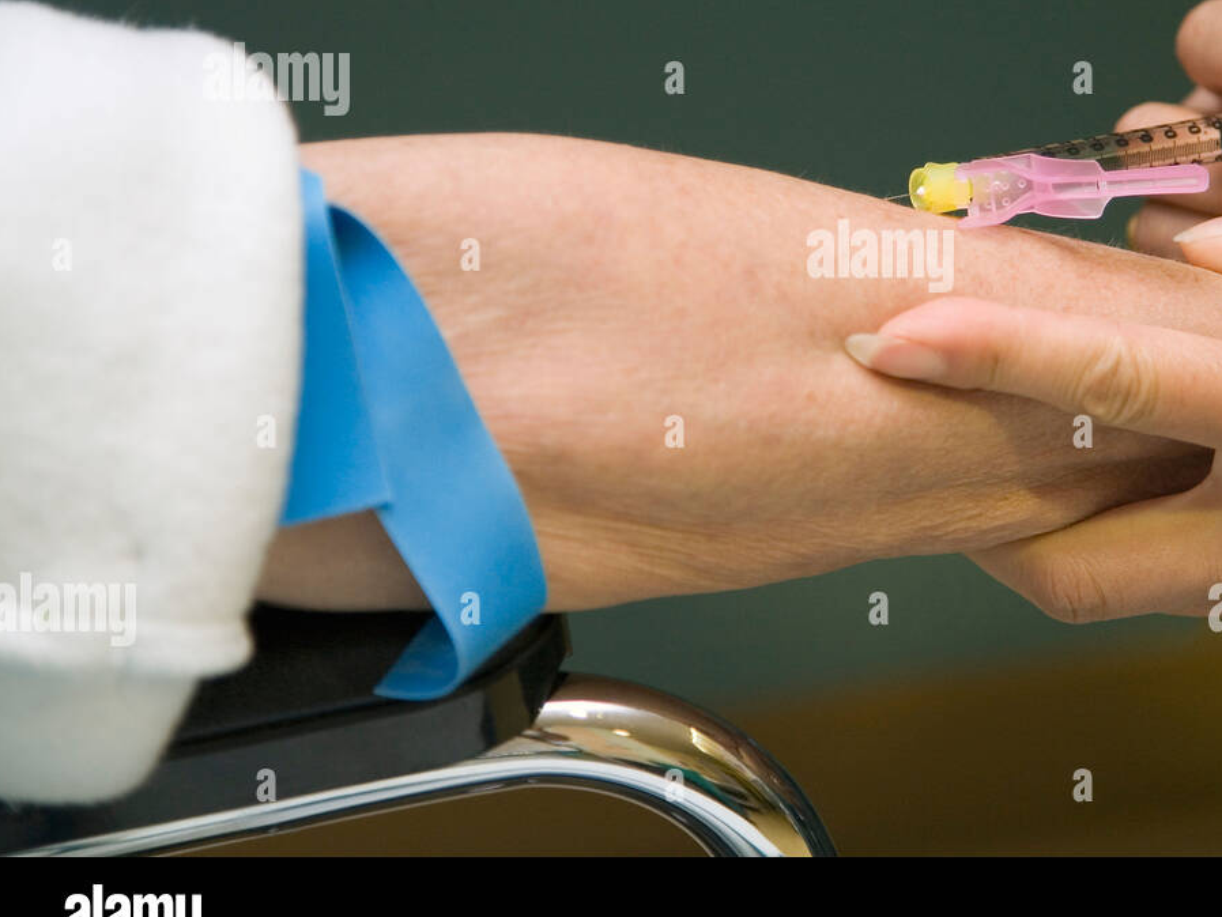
In this image, the depth of the blue rubber strap at column 407, row 455 is roughly 14 inches.
Looking at the chrome armrest at column 555, row 754 and the syringe at column 1200, row 143, the one further back is the syringe.
The range from the camera to the syringe barrel at column 1209, row 138 is 19 inches.
The vector from the blue rubber strap at column 407, row 455 to the syringe at column 1200, row 143 has a length of 9 inches.
